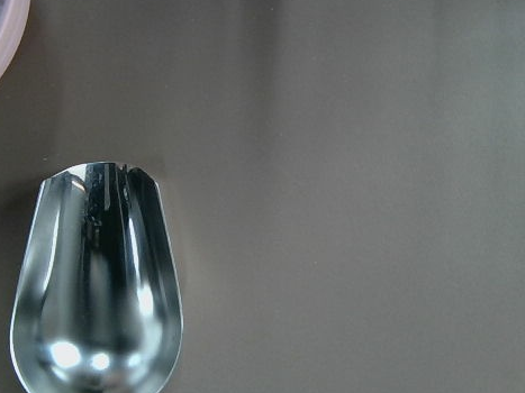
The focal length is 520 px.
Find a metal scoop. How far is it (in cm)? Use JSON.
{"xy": [96, 340], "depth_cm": 30.9}
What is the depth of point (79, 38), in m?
0.329
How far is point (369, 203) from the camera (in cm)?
34.0
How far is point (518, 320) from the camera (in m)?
0.346
